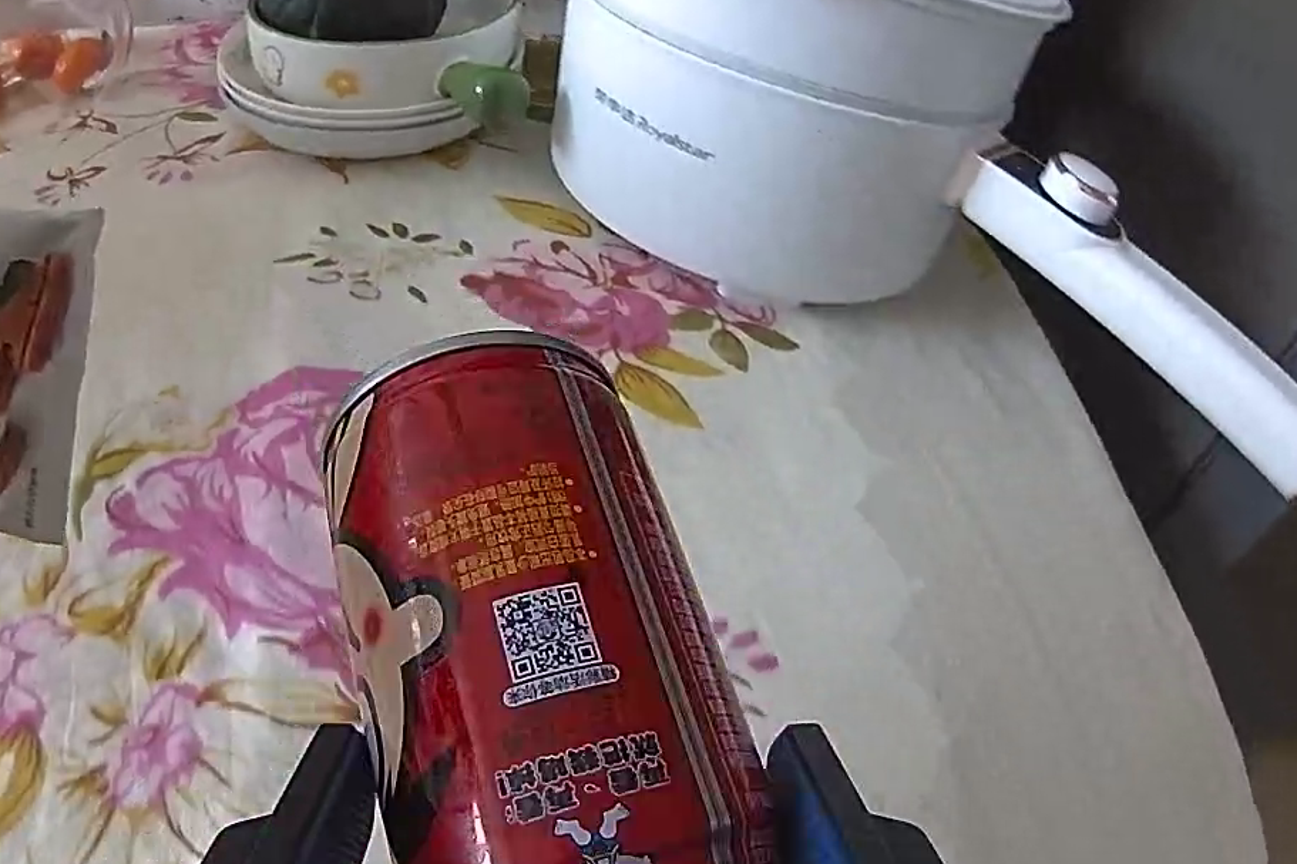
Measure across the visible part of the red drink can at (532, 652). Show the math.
Physical span: about 4.5 cm
Edge pixels: (362, 697), (704, 608)
Span in the image = sqrt((704 - 362)^2 + (697 - 608)^2) = 353 px
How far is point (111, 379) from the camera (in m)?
0.322
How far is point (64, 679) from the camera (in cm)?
24.3
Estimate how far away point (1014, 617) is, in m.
0.309
